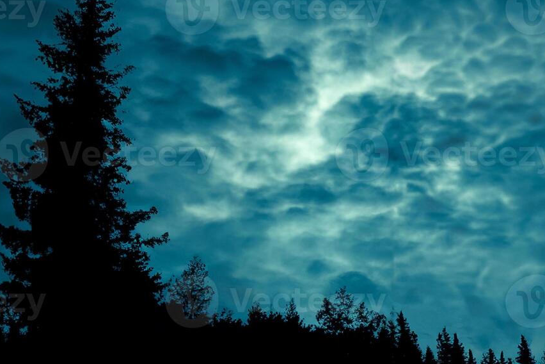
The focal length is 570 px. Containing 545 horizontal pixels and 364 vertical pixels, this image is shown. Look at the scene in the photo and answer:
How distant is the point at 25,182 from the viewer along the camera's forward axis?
24.8 metres

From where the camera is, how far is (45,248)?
24.1 metres

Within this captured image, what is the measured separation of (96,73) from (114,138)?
3.20 metres

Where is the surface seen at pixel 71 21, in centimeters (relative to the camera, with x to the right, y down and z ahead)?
(-977, -779, 2713)

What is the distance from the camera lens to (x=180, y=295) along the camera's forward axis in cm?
4057

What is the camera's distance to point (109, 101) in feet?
87.4

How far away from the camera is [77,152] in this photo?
81.4 ft

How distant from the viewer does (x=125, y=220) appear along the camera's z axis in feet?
86.8

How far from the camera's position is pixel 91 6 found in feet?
89.7

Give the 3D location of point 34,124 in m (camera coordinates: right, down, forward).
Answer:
(-10.89, -2.63, 25.49)

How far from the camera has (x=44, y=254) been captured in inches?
958

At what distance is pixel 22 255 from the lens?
2422 centimetres

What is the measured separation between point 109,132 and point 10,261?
7.17 meters

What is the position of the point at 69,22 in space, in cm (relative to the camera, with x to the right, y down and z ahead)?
(-987, -771, 2706)
